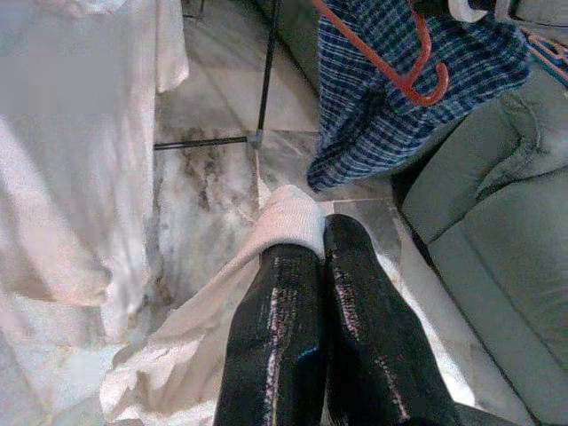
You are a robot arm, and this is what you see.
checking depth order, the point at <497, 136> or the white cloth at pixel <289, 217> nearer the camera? The closer one is the white cloth at pixel <289, 217>.
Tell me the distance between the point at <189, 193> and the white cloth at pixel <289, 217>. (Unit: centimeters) Straight line: 93.2 centimeters.
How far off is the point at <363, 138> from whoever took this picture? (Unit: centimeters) Looks like 58.6 centimeters.
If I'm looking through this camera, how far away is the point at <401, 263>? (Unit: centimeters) It's 111.6 centimeters away.
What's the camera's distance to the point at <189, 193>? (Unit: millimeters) It's about 980 millimeters away.
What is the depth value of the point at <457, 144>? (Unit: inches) I'd estimate 37.1 inches.
